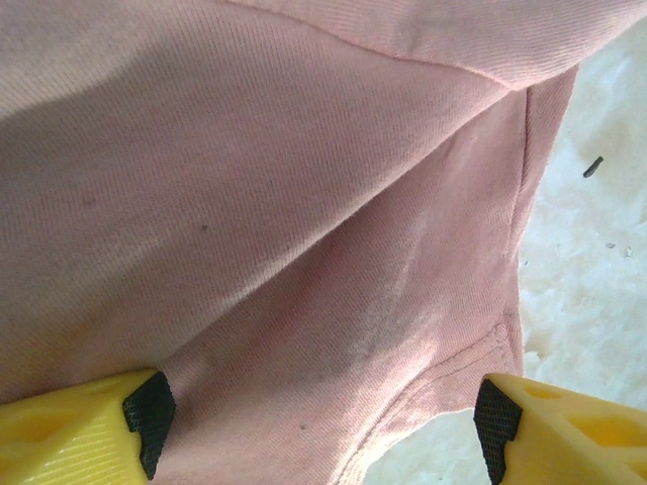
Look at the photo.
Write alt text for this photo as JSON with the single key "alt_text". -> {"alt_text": "Close-up of folded pink fabric on a pale marbled surface, with two yellow gripper fingers with dark tips at the bottom corners."}
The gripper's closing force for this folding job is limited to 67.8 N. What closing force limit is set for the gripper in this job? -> 67.8 N
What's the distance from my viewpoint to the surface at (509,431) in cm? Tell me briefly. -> Around 7.9 centimetres.
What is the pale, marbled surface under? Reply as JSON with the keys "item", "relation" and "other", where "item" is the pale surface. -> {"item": "pale marbled surface", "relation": "under", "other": "pink fabric"}
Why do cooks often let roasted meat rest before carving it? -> Resting helps the meat hold on to its juices when it is cut.
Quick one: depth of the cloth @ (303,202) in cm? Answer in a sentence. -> The camera is 8.9 centimetres from the cloth @ (303,202).
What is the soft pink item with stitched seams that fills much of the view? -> It is a piece of pink fabric that looks like a garment.
